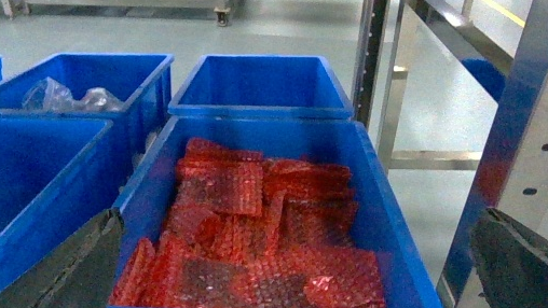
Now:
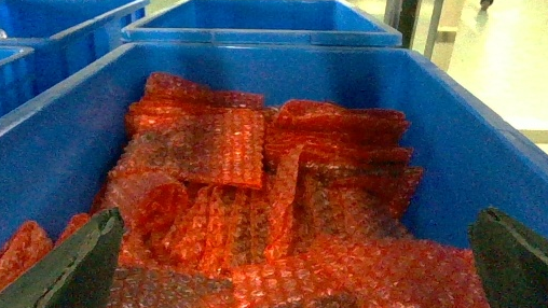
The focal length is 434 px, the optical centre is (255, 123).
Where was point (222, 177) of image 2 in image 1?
[239, 210]
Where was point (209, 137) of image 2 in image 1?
[230, 183]
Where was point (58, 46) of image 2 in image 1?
[124, 116]
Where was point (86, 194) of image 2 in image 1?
[159, 218]
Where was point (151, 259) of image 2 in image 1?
[206, 256]
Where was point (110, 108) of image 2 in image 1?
[169, 165]
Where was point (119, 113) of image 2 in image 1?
[171, 166]
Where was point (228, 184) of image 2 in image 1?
[242, 214]
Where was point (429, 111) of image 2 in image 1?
[362, 169]
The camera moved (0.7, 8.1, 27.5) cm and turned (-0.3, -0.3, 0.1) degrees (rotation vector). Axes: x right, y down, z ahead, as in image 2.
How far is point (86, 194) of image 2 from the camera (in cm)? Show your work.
In image 1: (159, 218)
Lens distortion: small
With the camera's turn undone = (159, 218) rotated by (0.3, 0.3, -0.1) degrees = (162, 216)
Disparity in x = 162 - 86 = 76 px
Pixels from centre = 162 - 255 = -93 px
Depth = (focal length * move right - pixels from centre * move ahead) / disparity = (434 * 0.7 - (-93) * 27.5) / 76 = (303.8 - (-2557.5)) / 76 = 2861.3 / 76 = 37.6 cm
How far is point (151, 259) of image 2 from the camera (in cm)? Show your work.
In image 1: (206, 256)
Lens distortion: small
With the camera's turn undone = (206, 256) rotated by (0.3, 0.3, -0.1) degrees = (209, 254)
Disparity in x = 209 - 151 = 58 px
Pixels from centre = 209 - 255 = -46 px
Depth = (focal length * move right - pixels from centre * move ahead) / disparity = (434 * 0.7 - (-46) * 27.5) / 58 = (303.8 - (-1265)) / 58 = 1568.8 / 58 = 27.0 cm
